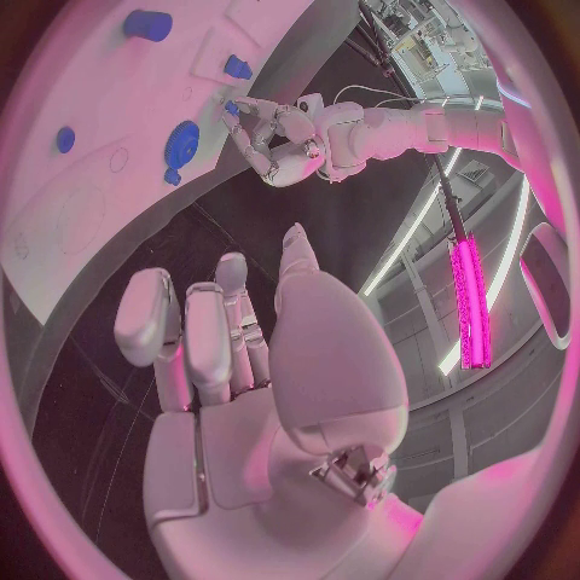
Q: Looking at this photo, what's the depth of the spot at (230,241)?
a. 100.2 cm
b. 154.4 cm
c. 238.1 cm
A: a
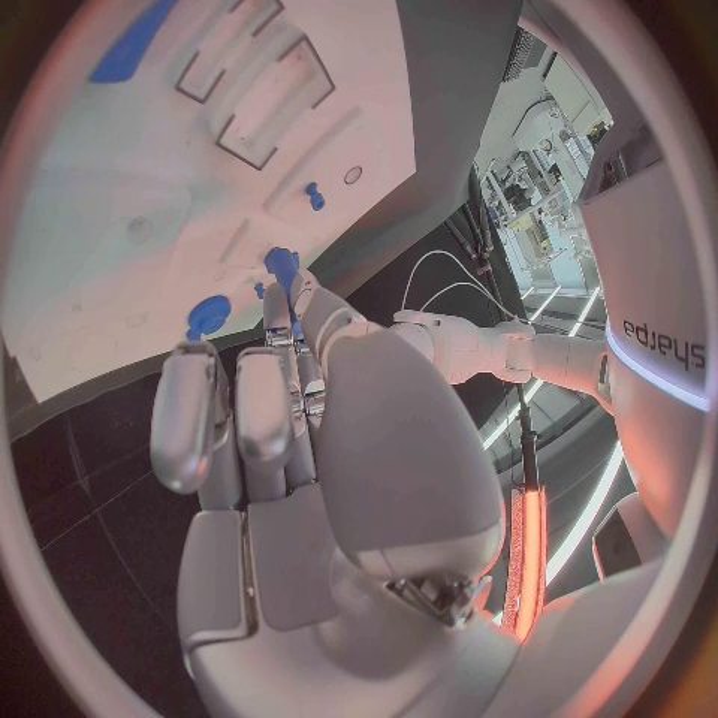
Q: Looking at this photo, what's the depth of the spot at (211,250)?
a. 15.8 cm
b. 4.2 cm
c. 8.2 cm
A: a
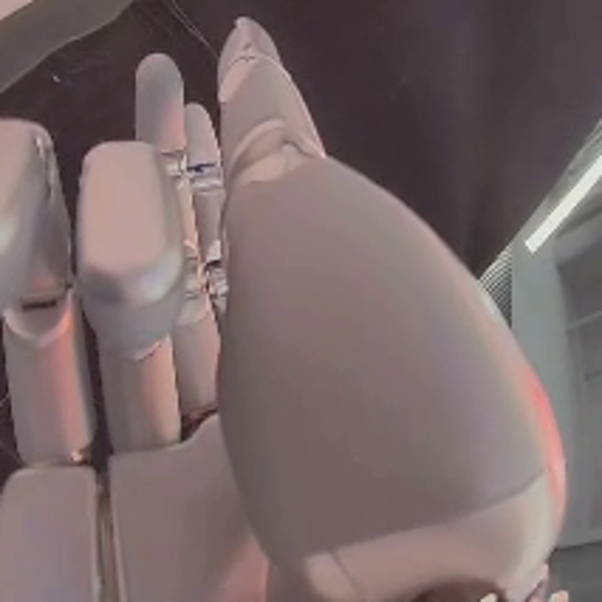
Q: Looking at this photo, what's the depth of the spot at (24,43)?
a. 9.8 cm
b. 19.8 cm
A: b
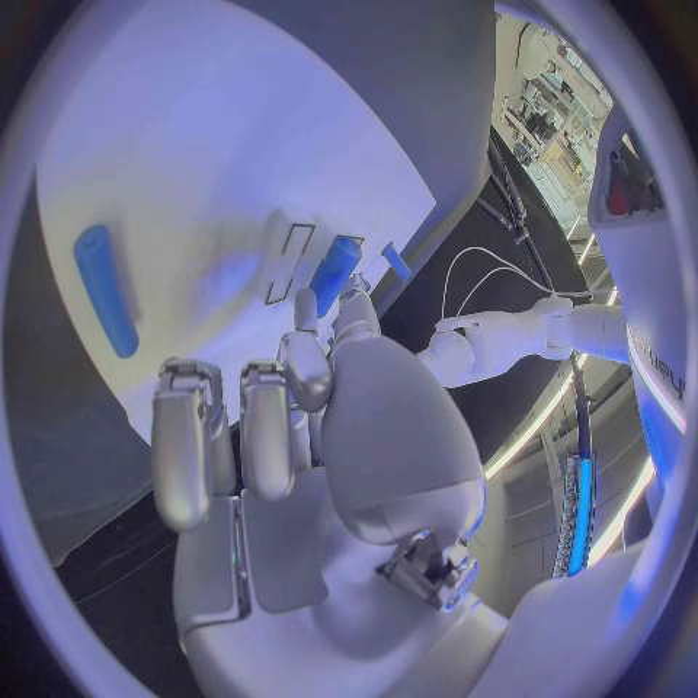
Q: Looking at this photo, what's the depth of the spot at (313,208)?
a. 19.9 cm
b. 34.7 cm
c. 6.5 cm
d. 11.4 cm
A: d
